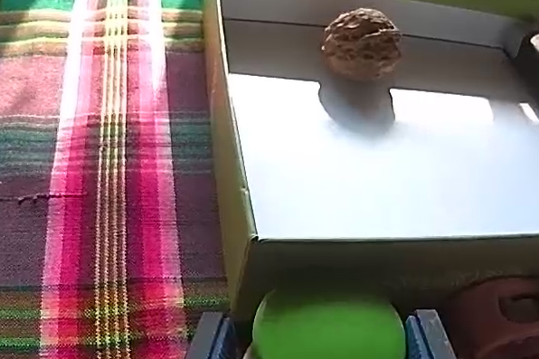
The spot occupied by the walnut @ (361, 42) is where the box @ (416, 184) needs to end up; what move in the camera's left/right, up/down and forward/back directions gets it there?
=> left: 1.8 cm, then up: 5.5 cm, then forward: 1.5 cm
Is the walnut too wide to be grasped by fingers that can open only to 2 cm?
=> yes
